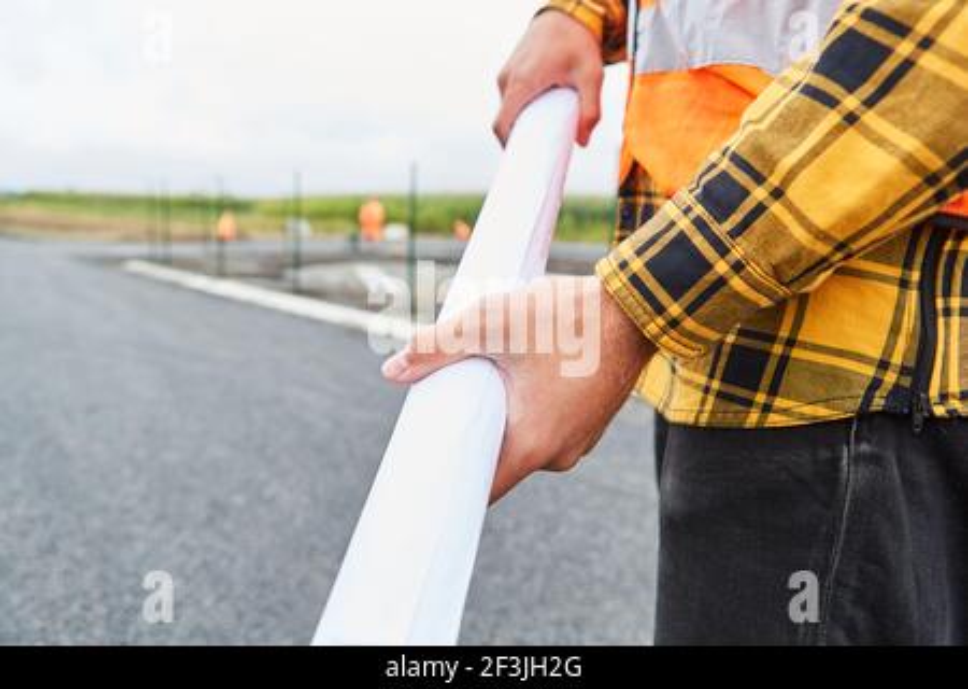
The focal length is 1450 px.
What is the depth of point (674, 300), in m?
1.006
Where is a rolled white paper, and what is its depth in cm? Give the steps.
Location: (450, 420)
Edges: (381, 640), (562, 89)
Size in pixels = √((562 − 381)² + (640 − 89)²) = 580 px
Real size ≈ 36.0 cm
Depth = focal length × real size / size in pixels = 1450 × 36.0 / 580 = 90.0 cm
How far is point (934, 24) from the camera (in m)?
0.930
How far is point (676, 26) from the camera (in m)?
1.115
